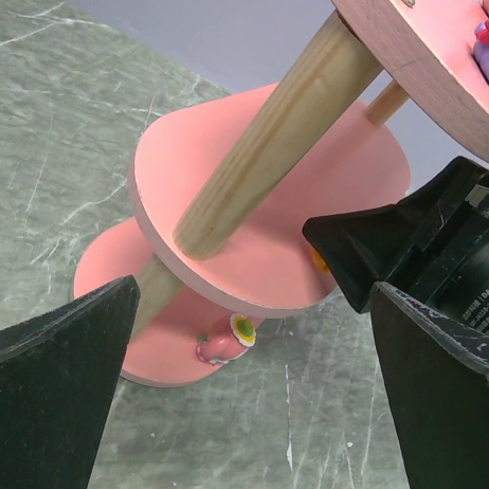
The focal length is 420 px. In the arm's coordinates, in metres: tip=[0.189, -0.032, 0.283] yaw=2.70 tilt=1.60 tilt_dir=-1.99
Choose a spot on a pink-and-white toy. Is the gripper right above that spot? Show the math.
Pink-and-white toy: pixel (229, 341)
Spot straight below the gripper: (65, 453)
Gap right in the picture ≈ 0.091 m
Gap up in the picture ≈ 0.088 m
Picture right, in the arm's axes = (cos(yaw), sin(yaw)) = (cos(2.70), sin(2.70)) = (-0.904, 0.427)
Picture up, in the arm's axes = (-sin(yaw), cos(yaw)) = (-0.427, -0.904)
Move = gap right × picture right + gap up × picture up = 0.091 × (-0.904, 0.427) + 0.088 × (-0.427, -0.904) = (-0.120, -0.041) m
Target = tip + move = (0.189, -0.032) + (-0.120, -0.041) = (0.069, -0.073) m
Distance to move = √((-0.120)² + (-0.041)²) = 0.127 m
Lined up (within 0.02 m)? 0.127 ≥ 0.02, so no
